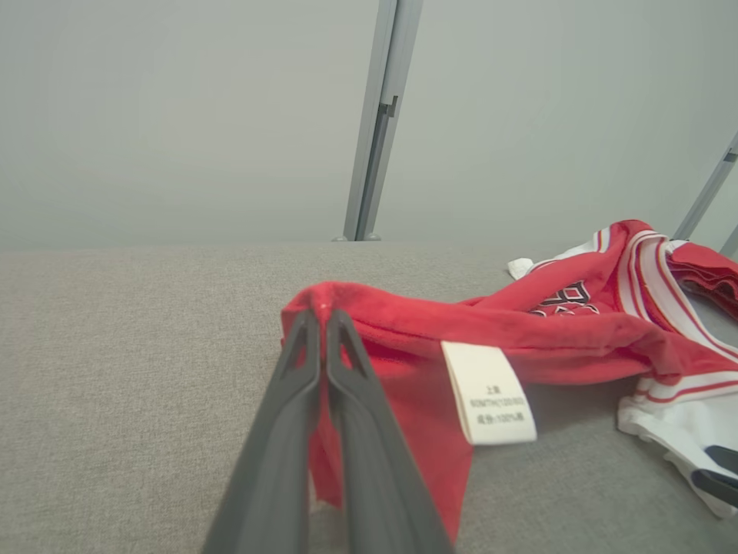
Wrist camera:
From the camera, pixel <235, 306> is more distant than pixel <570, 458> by six centimetres.
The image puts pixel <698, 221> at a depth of one hundred eleven centimetres.
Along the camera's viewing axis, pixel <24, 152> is forty-seven centimetres out.
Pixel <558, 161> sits eighty-seven centimetres from the camera.
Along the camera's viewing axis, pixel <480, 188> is eighty-four centimetres out.
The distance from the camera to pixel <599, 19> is seventy-two centimetres.
